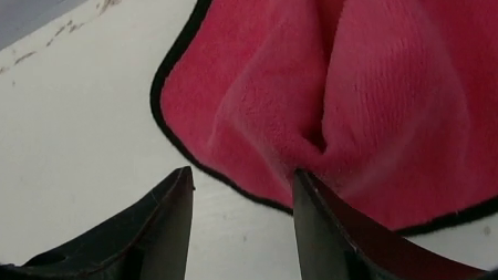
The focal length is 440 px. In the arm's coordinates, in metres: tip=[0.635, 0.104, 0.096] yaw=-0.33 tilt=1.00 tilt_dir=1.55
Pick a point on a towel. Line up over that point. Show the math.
Towel: at (385, 37)
Spot straight below the gripper: (264, 175)
Offset right in the image ≈ 0.048 m
Offset up in the image ≈ 0.044 m
Image right, in the arm's axes = (cos(yaw), sin(yaw)) = (cos(-0.33), sin(-0.33)) = (0.946, -0.324)
Image up, in the arm's axes = (-sin(yaw), cos(yaw)) = (0.324, 0.946)
Move = offset right × image right + offset up × image up = 0.048 × (0.946, -0.324) + 0.044 × (0.324, 0.946) = (0.060, 0.026) m
Target = tip + move = (0.635, 0.104) + (0.060, 0.026) = (0.695, 0.130) m
Distance to move = √(0.060² + 0.026²) = 0.065 m
Lined up before moving (within 0.02 m)? 0.065 ≥ 0.02, so no
